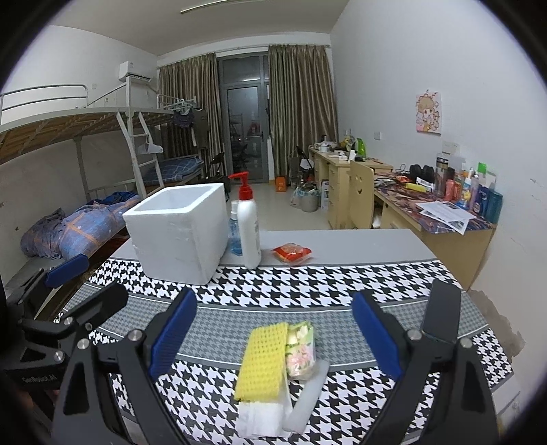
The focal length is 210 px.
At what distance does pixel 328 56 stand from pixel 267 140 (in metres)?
2.10

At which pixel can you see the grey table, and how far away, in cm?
(359, 244), 50.7 cm

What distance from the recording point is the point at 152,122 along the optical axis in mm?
2569

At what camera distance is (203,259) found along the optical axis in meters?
0.38

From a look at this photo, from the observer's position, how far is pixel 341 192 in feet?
5.87

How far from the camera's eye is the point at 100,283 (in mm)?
385

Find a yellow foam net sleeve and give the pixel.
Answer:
(264,362)

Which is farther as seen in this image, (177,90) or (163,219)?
(177,90)

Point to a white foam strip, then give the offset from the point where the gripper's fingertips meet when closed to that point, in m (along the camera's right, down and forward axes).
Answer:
(308, 399), offset (0.039, 0.159, 0.059)

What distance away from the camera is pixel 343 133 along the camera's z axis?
3090mm

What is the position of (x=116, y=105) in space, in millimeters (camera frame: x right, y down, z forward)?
(-2346, -1895, 2001)

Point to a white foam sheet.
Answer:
[260,419]

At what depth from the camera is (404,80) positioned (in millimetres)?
1123

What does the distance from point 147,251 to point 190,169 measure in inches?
125.47

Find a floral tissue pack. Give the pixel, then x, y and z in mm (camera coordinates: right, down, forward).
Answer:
[300,349], at (33, 146, 233)

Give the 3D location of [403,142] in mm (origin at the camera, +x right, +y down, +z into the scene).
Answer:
(1104, -771, 1408)

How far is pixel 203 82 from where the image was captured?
2974 millimetres

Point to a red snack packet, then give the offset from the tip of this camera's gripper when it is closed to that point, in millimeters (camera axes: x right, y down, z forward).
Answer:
(292, 253), offset (39, 7, 317)

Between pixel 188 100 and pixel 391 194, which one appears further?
pixel 188 100

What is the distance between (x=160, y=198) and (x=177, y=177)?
2795 mm

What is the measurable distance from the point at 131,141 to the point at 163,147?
243.1cm

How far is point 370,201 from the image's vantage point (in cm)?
102.0

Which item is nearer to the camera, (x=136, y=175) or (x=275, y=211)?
(x=136, y=175)
